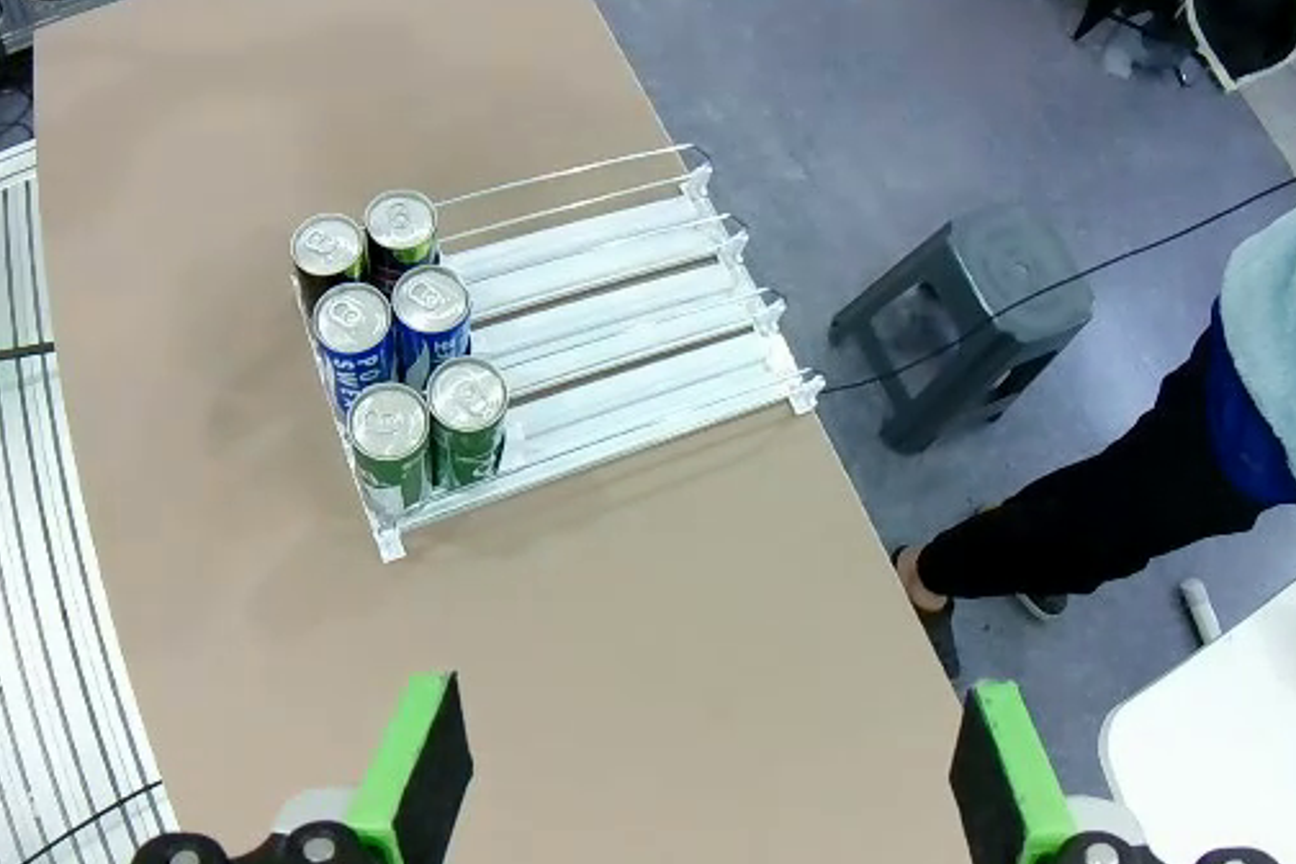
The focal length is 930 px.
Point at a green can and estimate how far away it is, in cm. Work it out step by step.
Position in the image: (466, 387)
Edge pixels: (433, 421), (505, 421)
Apparent size = 505 - 433 = 72 px
True size ≈ 4.5 cm
Distance from the camera = focal length × true size / apparent size = 930 × 4.5 / 72 = 58.1 cm
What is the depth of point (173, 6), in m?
0.790
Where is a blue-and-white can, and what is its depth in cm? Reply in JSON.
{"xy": [351, 315], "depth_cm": 57.0}
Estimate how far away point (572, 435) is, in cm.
72.4
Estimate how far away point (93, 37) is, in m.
0.756
